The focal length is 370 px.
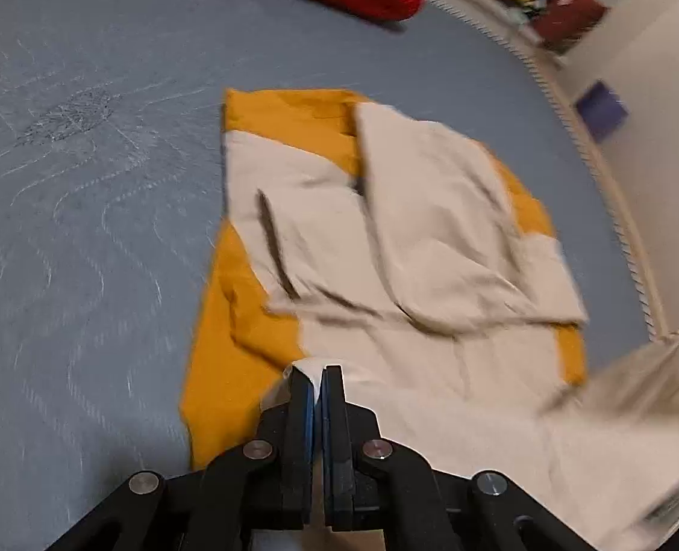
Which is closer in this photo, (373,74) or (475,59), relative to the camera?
(373,74)

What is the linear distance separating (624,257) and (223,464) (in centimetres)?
125.8

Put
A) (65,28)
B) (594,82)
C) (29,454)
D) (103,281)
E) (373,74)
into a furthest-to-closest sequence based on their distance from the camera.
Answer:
(594,82) → (373,74) → (65,28) → (103,281) → (29,454)

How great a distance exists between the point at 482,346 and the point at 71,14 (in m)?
0.79

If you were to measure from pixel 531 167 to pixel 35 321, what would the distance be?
0.92m

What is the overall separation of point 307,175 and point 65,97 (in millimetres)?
318

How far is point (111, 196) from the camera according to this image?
0.975ft

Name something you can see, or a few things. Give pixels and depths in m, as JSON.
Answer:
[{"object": "grey mattress", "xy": [19, 229], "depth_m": 0.237}, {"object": "beige-and-mustard garment", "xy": [417, 242], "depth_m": 0.409}]

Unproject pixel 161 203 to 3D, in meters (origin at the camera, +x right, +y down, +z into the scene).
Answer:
(-0.172, -0.071, 0.321)

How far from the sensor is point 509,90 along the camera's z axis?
0.95 meters

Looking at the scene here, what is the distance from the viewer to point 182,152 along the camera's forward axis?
0.36m

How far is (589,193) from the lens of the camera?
3.040 ft

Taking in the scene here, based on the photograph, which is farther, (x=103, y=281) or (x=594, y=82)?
(x=594, y=82)

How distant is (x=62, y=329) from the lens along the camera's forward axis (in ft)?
0.76

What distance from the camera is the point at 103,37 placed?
14.42 inches

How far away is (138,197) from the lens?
31.1cm

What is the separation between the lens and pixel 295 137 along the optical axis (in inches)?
15.99

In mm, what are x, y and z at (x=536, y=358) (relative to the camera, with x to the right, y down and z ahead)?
(283, 118, 460)
